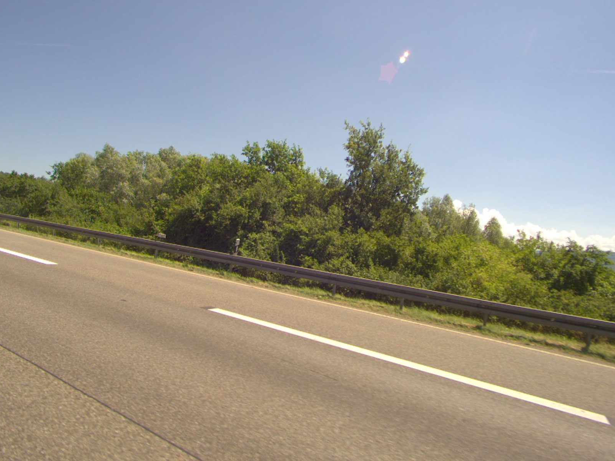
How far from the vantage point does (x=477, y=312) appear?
9.18 meters

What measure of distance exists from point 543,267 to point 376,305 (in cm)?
698

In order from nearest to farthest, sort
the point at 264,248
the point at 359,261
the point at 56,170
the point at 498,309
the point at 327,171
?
the point at 498,309
the point at 359,261
the point at 264,248
the point at 327,171
the point at 56,170

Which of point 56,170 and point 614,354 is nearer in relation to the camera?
point 614,354

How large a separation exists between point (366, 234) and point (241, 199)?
19.8 ft

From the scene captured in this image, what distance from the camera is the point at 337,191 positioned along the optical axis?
64.2 feet

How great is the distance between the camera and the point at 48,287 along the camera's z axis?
725 centimetres

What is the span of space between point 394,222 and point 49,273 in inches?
485

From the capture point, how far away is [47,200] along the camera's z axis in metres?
26.3

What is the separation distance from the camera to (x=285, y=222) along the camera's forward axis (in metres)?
17.0

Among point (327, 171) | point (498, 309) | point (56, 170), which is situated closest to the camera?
point (498, 309)

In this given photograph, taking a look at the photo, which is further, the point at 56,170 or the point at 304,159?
the point at 56,170

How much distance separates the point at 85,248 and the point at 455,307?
15015 millimetres

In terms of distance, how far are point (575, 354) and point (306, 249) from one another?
875cm

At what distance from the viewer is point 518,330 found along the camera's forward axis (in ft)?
31.5

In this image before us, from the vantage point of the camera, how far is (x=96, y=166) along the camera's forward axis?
5958cm

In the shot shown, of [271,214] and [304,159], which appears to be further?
[304,159]

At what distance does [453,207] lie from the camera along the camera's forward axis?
214ft

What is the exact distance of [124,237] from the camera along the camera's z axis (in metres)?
19.2

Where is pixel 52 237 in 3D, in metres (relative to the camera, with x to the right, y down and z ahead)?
(-12.99, 0.34, 18.81)

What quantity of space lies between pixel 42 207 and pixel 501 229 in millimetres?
72360

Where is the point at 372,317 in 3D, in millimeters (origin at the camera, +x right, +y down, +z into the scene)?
(1543, 1979, 9019)

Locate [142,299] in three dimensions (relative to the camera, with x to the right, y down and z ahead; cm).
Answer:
(-325, 131, 734)
